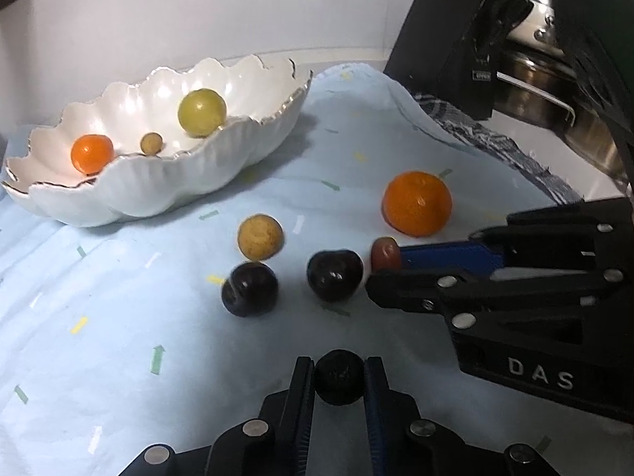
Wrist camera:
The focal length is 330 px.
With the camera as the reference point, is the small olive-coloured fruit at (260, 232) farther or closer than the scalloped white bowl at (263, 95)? Closer.
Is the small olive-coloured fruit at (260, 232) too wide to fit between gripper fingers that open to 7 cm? No.
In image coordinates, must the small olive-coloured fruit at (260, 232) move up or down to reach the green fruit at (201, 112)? Up.
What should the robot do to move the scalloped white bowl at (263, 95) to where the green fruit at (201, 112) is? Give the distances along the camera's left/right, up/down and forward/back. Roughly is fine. 5 cm left; 3 cm down; 3 cm back.
